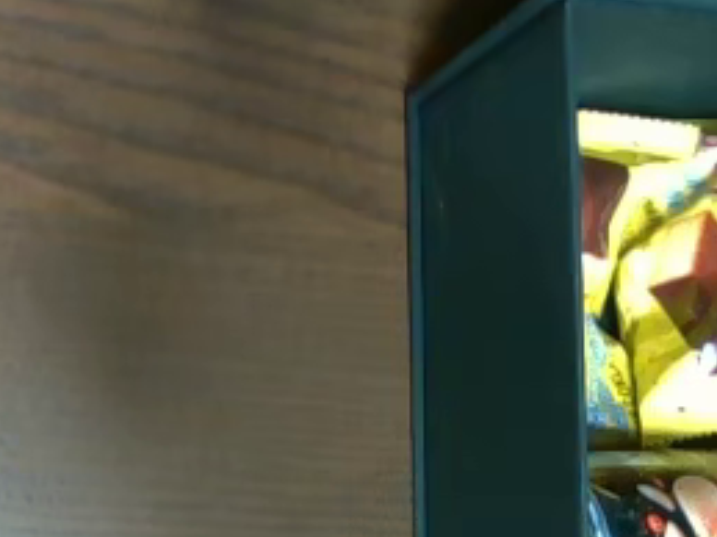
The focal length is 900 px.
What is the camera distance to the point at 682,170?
0.937 ft

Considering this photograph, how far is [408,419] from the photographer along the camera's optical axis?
0.28 meters

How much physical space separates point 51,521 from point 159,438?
38 mm

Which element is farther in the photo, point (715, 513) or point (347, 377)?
point (347, 377)

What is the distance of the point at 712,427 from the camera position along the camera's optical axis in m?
0.27

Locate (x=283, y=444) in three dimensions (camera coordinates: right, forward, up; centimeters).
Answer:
(-2.3, 26.2, -5.2)

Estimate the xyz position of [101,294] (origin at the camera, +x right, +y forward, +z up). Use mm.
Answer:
(-73, 249, -7)

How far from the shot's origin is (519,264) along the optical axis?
231mm

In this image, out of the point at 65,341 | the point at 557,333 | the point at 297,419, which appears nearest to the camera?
the point at 557,333

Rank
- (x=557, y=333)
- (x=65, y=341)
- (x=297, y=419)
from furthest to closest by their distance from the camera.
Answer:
(x=297, y=419) > (x=65, y=341) > (x=557, y=333)

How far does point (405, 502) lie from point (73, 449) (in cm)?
10.2

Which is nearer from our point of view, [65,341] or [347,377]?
[65,341]

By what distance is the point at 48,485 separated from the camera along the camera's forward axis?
236 mm

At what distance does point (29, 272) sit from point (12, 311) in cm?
1.2

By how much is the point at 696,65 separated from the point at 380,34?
92mm

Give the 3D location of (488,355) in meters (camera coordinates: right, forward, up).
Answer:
(0.033, 0.241, -0.023)

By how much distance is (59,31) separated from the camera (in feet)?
0.84

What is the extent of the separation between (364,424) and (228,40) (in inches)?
4.84

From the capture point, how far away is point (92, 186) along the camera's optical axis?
25.3 cm

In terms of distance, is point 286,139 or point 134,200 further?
point 286,139

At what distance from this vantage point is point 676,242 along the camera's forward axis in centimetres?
27.9

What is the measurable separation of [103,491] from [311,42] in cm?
14.9

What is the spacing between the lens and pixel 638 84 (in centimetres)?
27.6
